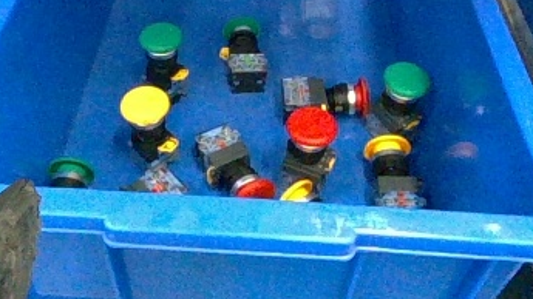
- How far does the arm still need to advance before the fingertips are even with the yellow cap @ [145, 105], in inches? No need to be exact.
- 14 inches in the pointing direction.
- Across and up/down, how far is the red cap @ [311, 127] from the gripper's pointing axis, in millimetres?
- To line the gripper up with the red cap @ [311, 127] in its own frame, it should move 57 millimetres to the right and 220 millimetres down.
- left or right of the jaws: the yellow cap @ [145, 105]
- Left for the yellow cap @ [145, 105].
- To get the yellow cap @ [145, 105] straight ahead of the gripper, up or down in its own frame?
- In gripper coordinates, pointing straight at the yellow cap @ [145, 105] requires the gripper to move down.
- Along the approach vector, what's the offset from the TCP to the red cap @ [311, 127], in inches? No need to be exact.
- Around 13 inches forward.
